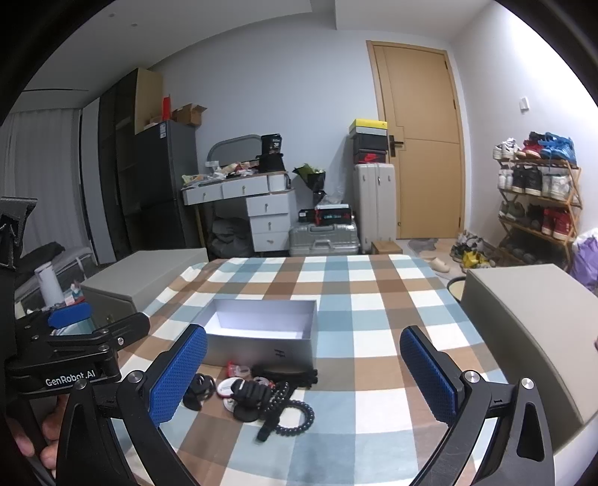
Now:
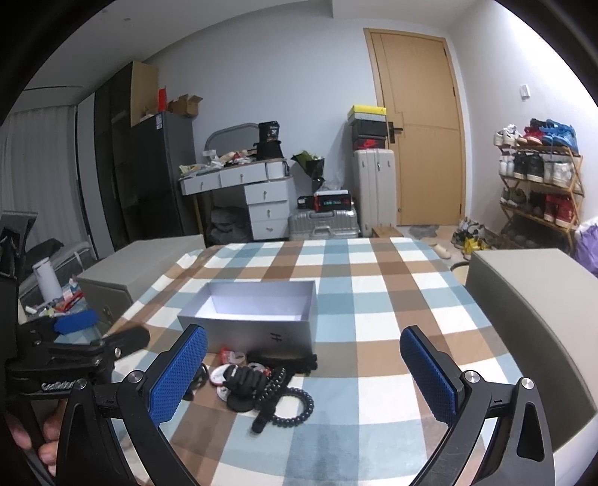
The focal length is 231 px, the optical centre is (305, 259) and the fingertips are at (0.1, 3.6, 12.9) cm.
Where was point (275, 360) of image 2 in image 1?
[278, 375]
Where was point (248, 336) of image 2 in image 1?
[253, 352]
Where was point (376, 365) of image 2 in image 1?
[372, 380]
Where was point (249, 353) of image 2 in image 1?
[253, 368]
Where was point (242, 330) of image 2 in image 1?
[247, 345]
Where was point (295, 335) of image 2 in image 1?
[297, 351]
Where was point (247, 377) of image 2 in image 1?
[254, 391]
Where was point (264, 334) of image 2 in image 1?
[268, 350]
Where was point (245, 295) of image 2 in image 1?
[249, 312]
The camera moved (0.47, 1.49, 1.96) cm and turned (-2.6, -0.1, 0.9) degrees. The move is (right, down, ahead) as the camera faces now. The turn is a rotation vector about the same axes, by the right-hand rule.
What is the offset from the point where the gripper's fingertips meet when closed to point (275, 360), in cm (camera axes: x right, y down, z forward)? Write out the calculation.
In image 1: (278, 375)
Lens distortion: small
With the camera's turn undone = (278, 375) rotated by (2.6, 0.1, -0.9) degrees = (281, 363)
Shift in x = 281 − 275 = 6 px, too small to triangulate
Estimated depth ≈ 26.2 cm
Right of the camera ≈ -3.7 cm
Down from the camera ≈ 12.4 cm
From the fingertips = (right, down, depth) − fingertips = (-3.7, 12.4, 26.2) − (0.1, 3.6, 12.9) = (-3.8, 8.8, 13.3) cm
Would the fingertips close on that exact spot? no
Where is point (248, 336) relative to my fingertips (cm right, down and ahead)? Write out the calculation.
In image 1: (253, 352)
Lens distortion: small
With the camera's turn undone = (253, 352) rotated by (2.6, 0.1, -0.9) degrees = (256, 341)
Shift in x = 256 − 248 = 8 px, too small to triangulate
Estimated depth ≈ 26.8 cm
Right of the camera ≈ -7.0 cm
Down from the camera ≈ 9.5 cm
From the fingertips = (right, down, depth) − fingertips = (-7.0, 9.5, 26.8) − (0.1, 3.6, 12.9) = (-7.1, 5.9, 13.9) cm
Would the fingertips close on that exact spot? no
